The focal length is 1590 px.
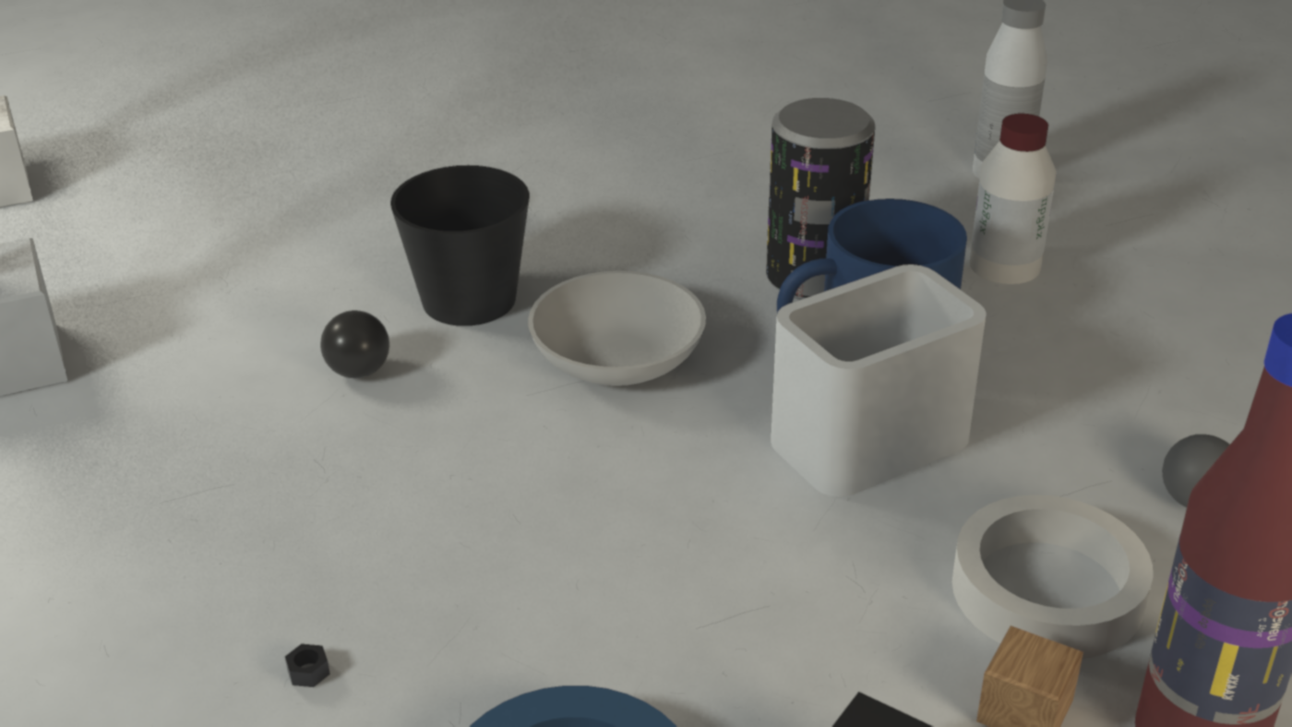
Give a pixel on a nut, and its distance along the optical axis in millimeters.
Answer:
(305, 658), 797 millimeters

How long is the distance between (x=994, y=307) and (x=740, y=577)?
316mm

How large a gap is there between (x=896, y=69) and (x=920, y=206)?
1.257 ft

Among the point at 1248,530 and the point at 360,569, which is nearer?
the point at 1248,530

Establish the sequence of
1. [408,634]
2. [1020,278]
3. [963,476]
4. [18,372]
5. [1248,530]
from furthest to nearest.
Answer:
[1020,278], [18,372], [963,476], [408,634], [1248,530]

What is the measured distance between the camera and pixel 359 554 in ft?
2.84

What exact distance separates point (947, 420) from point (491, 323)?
12.29 inches

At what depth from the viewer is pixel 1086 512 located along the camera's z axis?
852mm

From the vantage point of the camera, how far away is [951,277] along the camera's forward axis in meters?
0.96

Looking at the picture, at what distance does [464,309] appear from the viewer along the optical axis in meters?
1.03

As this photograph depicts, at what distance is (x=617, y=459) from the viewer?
93.0 centimetres

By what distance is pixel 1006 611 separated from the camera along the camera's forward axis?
2.602 feet

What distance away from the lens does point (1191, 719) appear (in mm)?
716

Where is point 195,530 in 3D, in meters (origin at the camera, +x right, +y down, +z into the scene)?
(-0.250, 0.093, 0.882)

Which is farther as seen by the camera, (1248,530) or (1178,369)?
(1178,369)

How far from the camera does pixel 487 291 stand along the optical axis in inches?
40.50

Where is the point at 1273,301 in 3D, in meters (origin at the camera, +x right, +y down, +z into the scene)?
(0.419, -0.042, 1.061)

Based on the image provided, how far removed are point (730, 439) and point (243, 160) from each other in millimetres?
509
